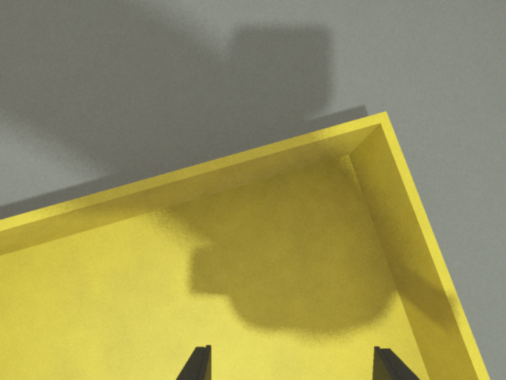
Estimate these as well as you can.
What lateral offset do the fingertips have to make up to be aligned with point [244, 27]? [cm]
Left: 2.1 cm.
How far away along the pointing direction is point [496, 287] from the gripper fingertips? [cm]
Roughly 8.8 cm.
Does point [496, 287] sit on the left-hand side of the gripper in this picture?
Nope.
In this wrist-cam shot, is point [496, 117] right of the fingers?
Yep.
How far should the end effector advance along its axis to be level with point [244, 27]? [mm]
Roughly 139 mm.
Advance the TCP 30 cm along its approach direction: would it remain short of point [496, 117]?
Nope.
